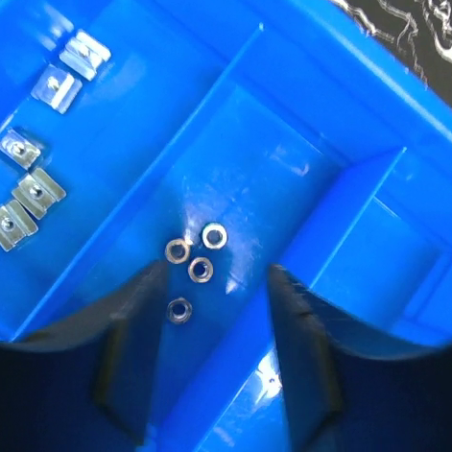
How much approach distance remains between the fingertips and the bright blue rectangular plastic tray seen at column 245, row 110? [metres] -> About 0.102m.
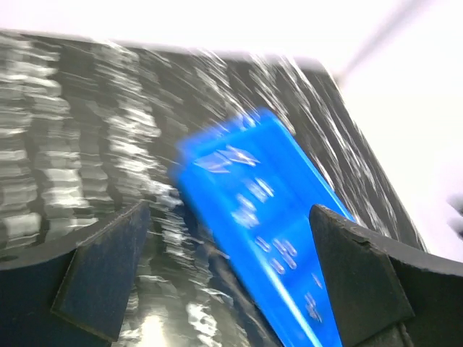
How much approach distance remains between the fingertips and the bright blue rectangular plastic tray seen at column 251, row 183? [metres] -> About 0.250m.
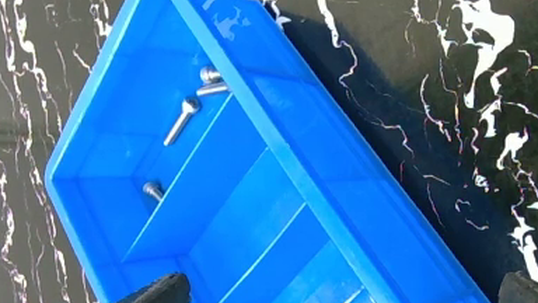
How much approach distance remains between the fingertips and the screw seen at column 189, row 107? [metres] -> About 0.246m.
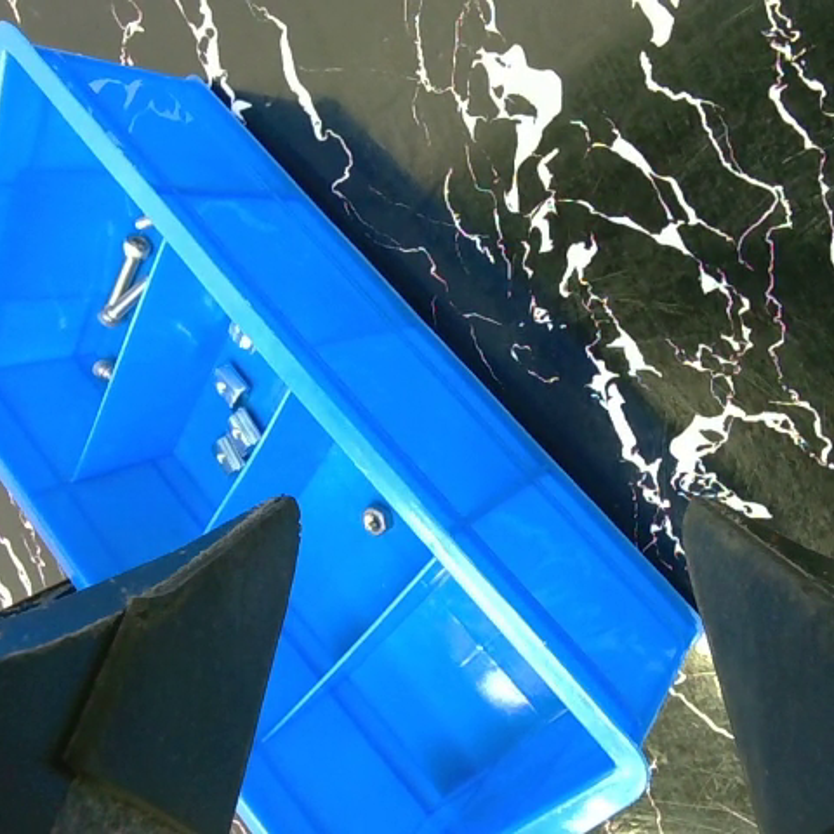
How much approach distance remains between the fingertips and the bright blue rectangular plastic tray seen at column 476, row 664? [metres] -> About 0.036m.
